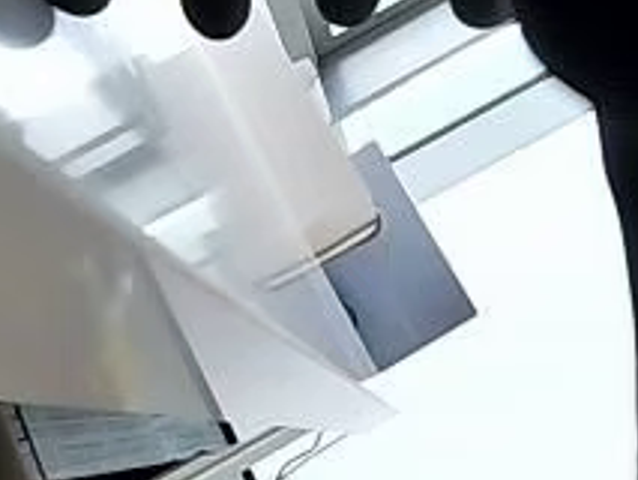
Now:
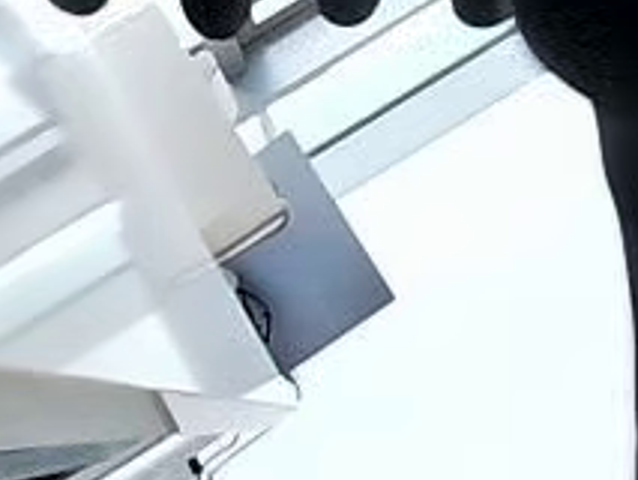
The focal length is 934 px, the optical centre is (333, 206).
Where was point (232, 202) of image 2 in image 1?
[331, 206]
